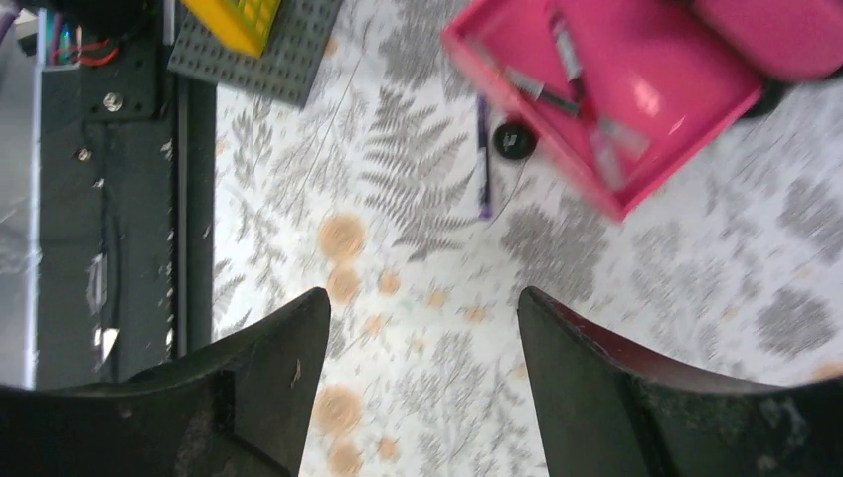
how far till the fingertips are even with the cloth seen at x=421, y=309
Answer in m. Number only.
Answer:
0.11
